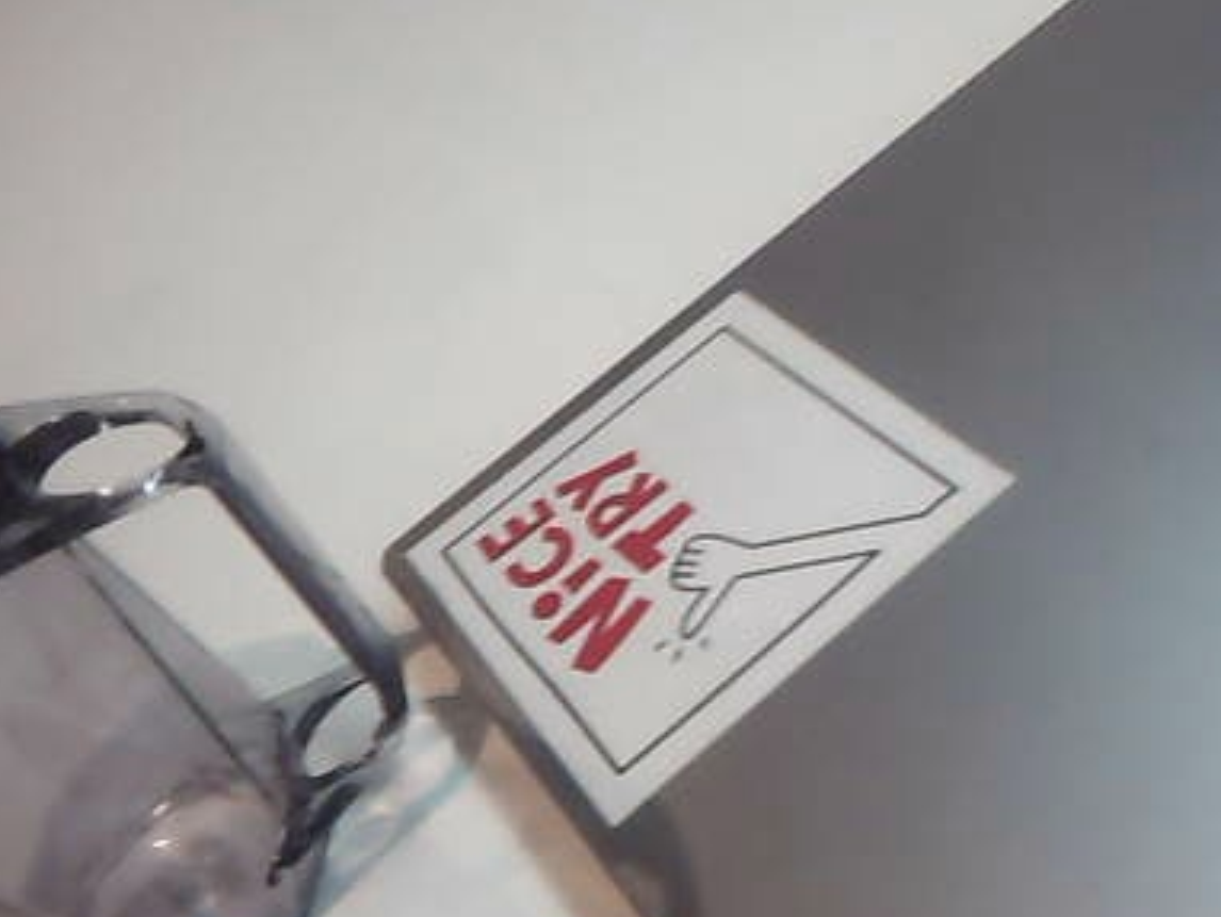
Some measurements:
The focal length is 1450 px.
(1) The cup lands on which side, right or left, if the image is flipped top-to-bottom?
Solution: left
(2) Nudging the cup so it sits further from the image's vertical centre line means moving it which way, right or left?
Solution: left
